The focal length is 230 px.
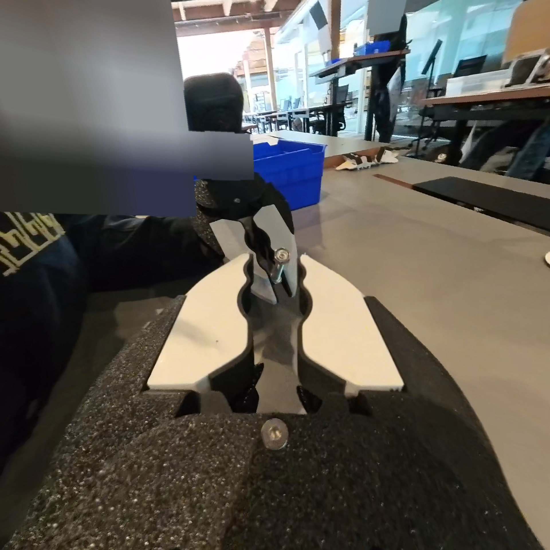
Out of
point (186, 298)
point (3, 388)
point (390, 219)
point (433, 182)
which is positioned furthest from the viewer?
point (433, 182)

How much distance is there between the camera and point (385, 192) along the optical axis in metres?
0.472

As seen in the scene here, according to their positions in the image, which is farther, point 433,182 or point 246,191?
point 433,182

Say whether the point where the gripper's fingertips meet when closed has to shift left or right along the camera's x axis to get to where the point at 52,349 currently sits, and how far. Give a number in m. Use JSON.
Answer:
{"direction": "left", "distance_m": 0.187}

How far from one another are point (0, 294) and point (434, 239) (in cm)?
43.1

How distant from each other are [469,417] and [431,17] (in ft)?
20.207

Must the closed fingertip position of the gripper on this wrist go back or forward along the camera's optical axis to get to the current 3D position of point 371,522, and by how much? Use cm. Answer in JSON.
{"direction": "back", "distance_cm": 10.5}

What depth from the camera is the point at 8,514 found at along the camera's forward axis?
132mm

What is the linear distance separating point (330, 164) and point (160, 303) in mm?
635

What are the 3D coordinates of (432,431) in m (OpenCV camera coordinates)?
(0.036, 0.036, 0.052)

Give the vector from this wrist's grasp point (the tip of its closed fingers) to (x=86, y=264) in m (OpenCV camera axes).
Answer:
(-0.220, -0.003, 0.125)

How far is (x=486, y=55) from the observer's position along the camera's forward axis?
304.9cm

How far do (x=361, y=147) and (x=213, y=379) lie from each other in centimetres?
85.5

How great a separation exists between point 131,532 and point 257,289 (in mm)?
150

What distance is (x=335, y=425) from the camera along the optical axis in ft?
0.163

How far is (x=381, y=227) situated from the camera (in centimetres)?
35.5

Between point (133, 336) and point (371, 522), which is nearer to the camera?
point (371, 522)

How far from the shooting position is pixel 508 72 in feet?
4.561

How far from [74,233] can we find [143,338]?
0.270 meters

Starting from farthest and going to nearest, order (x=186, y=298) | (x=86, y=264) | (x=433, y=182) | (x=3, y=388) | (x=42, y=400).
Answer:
(x=433, y=182) > (x=86, y=264) > (x=42, y=400) > (x=3, y=388) > (x=186, y=298)

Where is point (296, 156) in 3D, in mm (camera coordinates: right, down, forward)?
(37, -200, 390)

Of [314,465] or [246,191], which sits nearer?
[314,465]

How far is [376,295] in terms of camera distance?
23.7 centimetres

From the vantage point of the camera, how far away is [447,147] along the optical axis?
7.224 feet

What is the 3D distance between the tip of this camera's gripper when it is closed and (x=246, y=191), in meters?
0.112

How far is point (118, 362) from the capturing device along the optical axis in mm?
67

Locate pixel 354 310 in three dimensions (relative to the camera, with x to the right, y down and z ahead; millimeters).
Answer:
(30, 13, 86)
